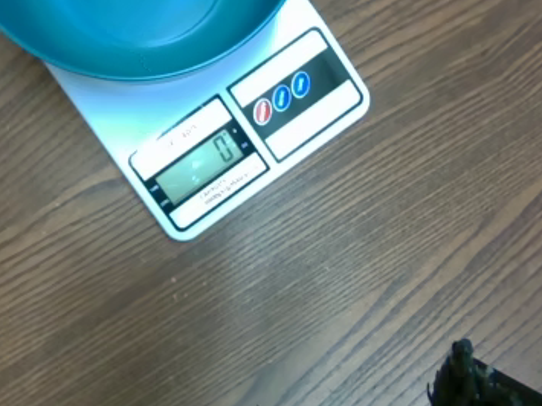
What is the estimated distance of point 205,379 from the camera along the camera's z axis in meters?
0.31

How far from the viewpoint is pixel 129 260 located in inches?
12.06

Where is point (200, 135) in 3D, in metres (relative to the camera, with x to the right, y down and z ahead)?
(-0.043, -0.041, 0.296)

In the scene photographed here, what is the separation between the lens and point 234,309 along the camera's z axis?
31.5 centimetres

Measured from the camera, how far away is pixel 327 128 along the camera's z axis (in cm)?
31.3

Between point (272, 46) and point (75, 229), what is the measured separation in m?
0.17

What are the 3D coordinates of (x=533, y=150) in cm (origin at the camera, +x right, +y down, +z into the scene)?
(17.1, -3.5, 34.9)

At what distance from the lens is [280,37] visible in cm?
30.3

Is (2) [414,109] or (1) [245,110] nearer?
(1) [245,110]

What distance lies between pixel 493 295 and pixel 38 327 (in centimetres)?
29.3

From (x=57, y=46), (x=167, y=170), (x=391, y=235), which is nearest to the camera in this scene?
(x=57, y=46)

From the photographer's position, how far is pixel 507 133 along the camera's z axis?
0.35 m

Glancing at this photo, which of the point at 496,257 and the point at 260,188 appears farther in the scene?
the point at 496,257

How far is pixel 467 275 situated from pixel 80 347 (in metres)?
0.25

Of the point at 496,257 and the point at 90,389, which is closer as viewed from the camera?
the point at 90,389

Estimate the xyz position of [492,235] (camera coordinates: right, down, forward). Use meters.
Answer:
(0.142, 0.021, 0.343)

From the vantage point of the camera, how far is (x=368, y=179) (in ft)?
1.09

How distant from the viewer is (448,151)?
340 millimetres

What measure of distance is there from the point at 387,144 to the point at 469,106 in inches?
2.40

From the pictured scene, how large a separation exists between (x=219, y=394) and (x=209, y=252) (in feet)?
0.29

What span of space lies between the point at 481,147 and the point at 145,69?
8.76 inches

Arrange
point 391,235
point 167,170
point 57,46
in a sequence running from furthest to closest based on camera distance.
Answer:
1. point 391,235
2. point 167,170
3. point 57,46

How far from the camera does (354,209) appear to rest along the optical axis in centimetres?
32.9
